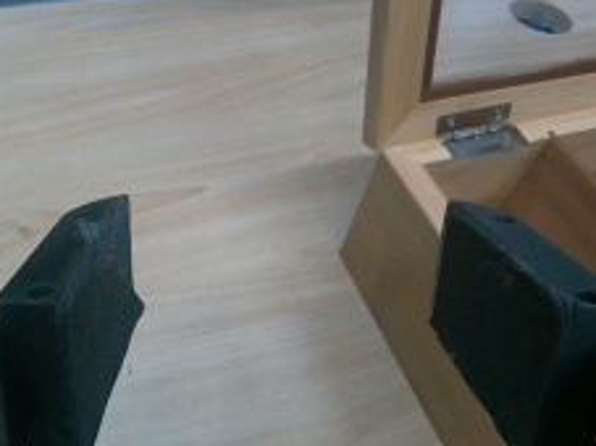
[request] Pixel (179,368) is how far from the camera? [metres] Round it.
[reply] 0.24 m.
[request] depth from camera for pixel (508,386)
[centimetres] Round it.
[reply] 9 cm.
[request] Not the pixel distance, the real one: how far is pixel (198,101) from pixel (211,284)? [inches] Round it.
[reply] 5 in.
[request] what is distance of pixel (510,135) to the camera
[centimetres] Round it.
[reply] 26 cm.
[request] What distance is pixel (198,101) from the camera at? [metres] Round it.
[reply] 0.35 m.
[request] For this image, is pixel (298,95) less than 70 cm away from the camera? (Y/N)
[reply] Y.
